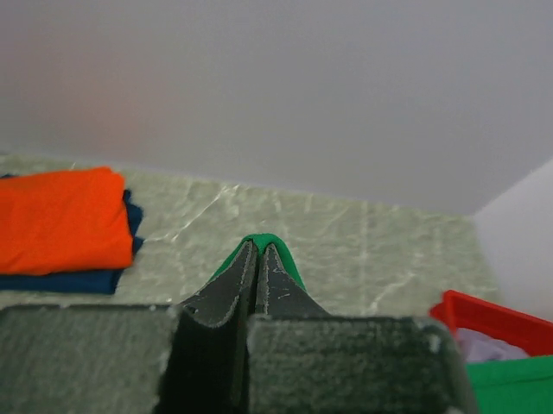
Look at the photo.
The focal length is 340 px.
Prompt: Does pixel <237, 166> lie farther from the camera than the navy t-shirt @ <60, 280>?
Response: yes

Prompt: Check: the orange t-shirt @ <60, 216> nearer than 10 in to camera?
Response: no

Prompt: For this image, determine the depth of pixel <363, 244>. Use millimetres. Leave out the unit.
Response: 782

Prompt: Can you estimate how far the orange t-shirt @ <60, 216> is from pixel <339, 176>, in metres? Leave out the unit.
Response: 0.553

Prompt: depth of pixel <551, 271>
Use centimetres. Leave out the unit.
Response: 74.9

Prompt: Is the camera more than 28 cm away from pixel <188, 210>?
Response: yes

